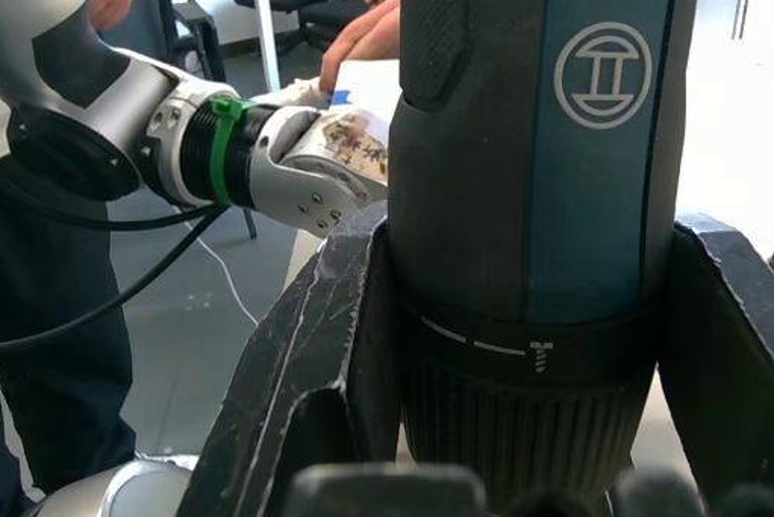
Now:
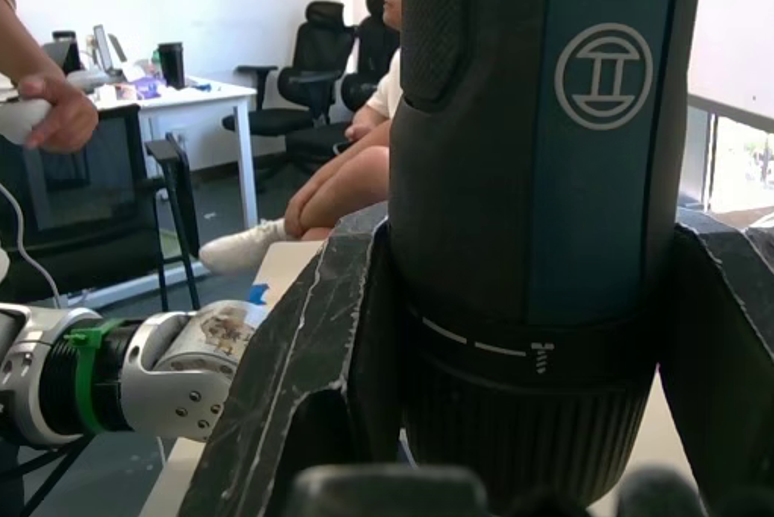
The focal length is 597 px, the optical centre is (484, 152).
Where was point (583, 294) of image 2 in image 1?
on the gripper
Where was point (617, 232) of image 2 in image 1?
on the gripper
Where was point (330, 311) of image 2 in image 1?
on the gripper
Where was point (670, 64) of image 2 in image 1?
on the gripper
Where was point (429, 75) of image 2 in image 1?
on the gripper
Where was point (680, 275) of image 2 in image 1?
on the gripper
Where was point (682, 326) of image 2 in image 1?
on the gripper
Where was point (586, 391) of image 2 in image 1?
on the gripper
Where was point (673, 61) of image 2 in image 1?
on the gripper
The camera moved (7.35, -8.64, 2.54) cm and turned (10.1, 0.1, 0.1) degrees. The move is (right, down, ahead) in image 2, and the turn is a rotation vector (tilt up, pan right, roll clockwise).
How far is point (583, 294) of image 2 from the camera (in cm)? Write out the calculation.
Match in image 1: it moves with the camera, so can't triangulate
Depth ≈ 6.9 cm
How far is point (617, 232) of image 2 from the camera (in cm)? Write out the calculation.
Match in image 1: it moves with the camera, so can't triangulate
Depth ≈ 6.8 cm
